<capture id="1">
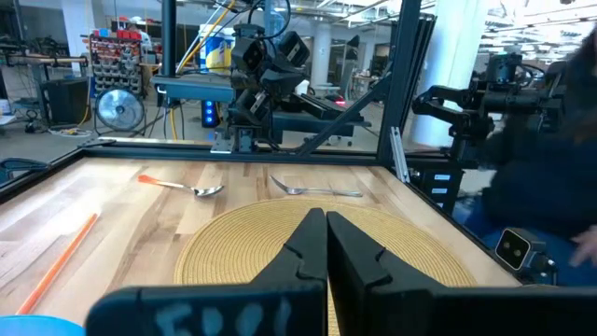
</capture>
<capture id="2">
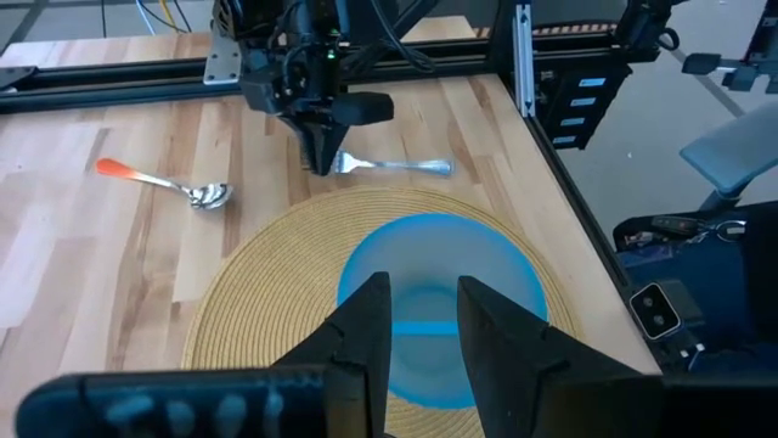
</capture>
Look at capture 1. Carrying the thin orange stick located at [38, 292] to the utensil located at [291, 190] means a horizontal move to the right in the frame.
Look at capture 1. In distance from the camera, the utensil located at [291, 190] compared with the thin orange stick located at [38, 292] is farther.
